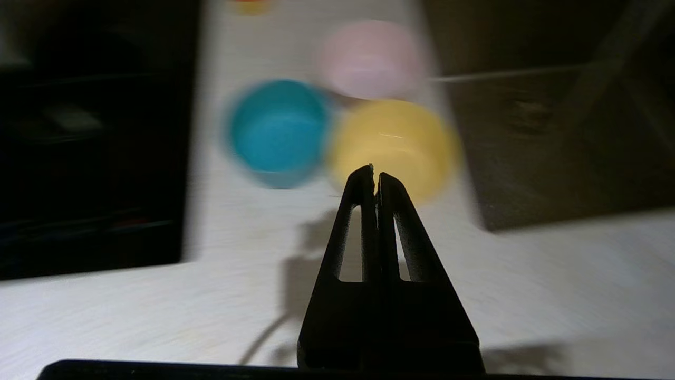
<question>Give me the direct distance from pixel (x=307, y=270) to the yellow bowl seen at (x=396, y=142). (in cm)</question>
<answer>approximately 18.1 centimeters</answer>
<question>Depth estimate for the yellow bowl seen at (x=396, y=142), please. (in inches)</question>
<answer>approximately 16.0 inches</answer>
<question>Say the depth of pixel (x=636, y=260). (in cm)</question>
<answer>approximately 32.9 centimeters</answer>
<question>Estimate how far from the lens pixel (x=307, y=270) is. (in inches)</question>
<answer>approximately 13.4 inches</answer>
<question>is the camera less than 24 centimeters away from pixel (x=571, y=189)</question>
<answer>nope</answer>
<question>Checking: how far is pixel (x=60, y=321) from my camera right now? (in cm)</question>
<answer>approximately 32.9 centimeters</answer>
